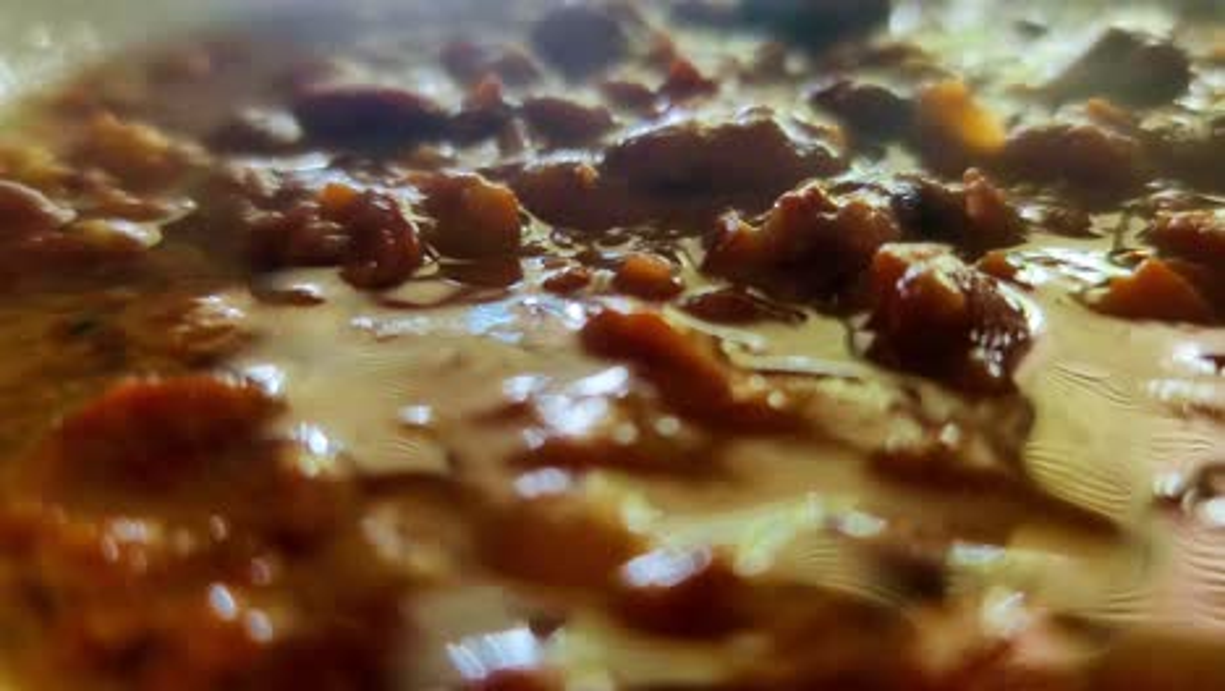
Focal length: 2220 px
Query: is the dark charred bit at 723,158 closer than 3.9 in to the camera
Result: No.
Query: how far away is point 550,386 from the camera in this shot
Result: Approximately 5 in.
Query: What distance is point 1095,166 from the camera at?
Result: Approximately 6 in.
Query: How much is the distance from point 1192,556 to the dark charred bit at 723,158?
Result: Approximately 2 in.
